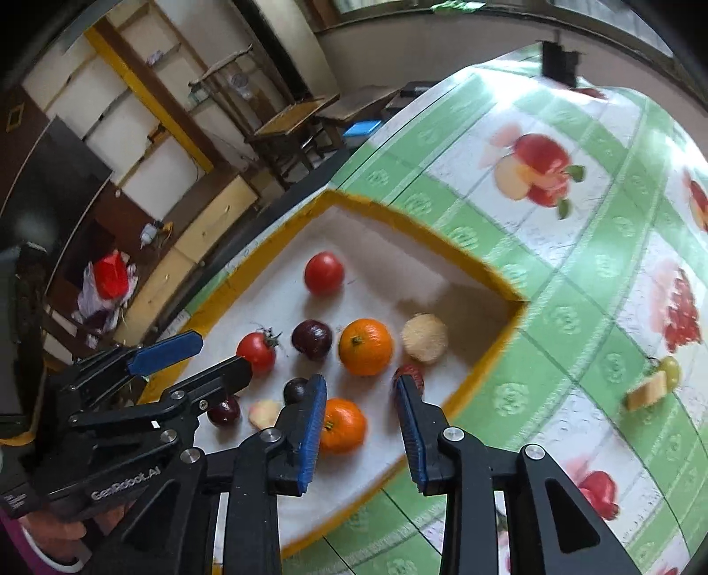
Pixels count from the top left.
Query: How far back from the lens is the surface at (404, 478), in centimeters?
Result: 15 centimeters
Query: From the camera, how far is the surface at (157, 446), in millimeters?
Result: 70 millimeters
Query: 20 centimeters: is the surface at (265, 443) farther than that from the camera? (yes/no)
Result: no
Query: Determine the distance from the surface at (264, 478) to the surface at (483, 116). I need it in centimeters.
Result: 32 centimeters
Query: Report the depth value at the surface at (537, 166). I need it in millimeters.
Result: 175 millimeters
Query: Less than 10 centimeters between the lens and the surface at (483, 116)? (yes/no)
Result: no
